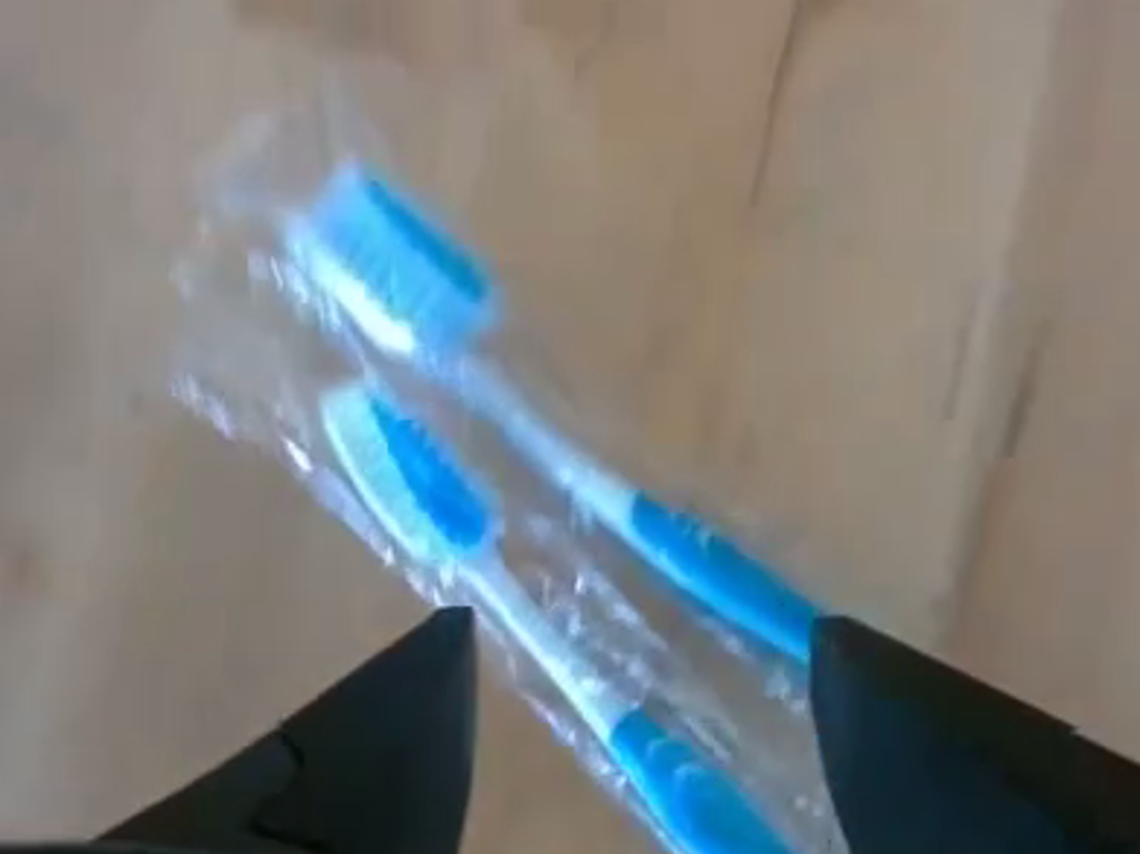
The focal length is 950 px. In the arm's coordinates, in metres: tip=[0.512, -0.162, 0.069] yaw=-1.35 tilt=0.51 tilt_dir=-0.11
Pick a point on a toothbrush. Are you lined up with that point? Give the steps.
Toothbrush: at (418, 494)
Spot straight below the gripper: (559, 639)
Offset right in the image ≈ -0.025 m
Offset up in the image ≈ 0.025 m
Image right, in the arm's axes = (cos(yaw), sin(yaw)) = (cos(-1.35), sin(-1.35)) = (0.219, -0.976)
Image up, in the arm's axes = (-sin(yaw), cos(yaw)) = (0.976, 0.219)
Move = offset right × image right + offset up × image up = -0.025 × (0.219, -0.976) + 0.025 × (0.976, 0.219) = (0.019, 0.030) m
Target = tip + move = (0.512, -0.162) + (0.019, 0.030) = (0.531, -0.132) m
Distance to move = √(0.019² + 0.030²) = 0.036 m
Lined up (within 0.02 m)? 0.036 ≥ 0.02, so no
